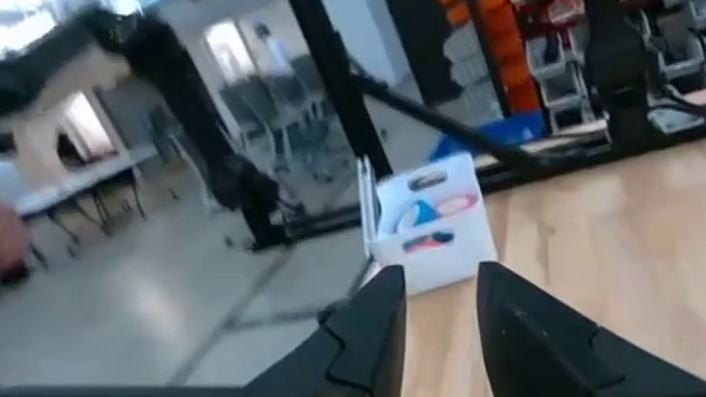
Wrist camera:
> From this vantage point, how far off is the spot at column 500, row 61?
2.456 metres
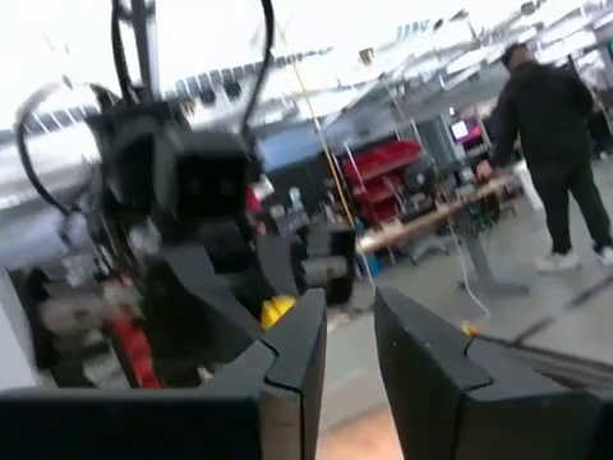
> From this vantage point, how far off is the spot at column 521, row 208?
4.625 metres
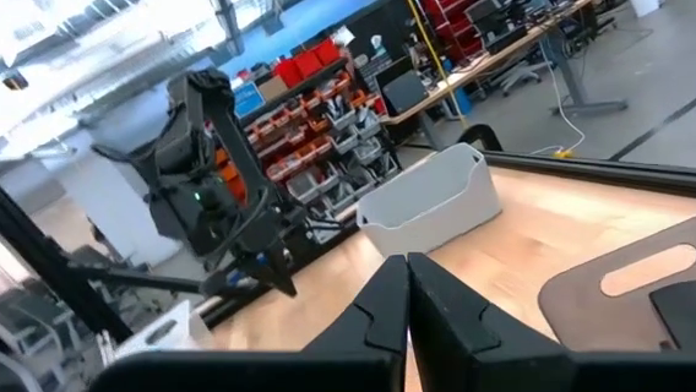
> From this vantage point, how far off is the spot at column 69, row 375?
3.225 metres
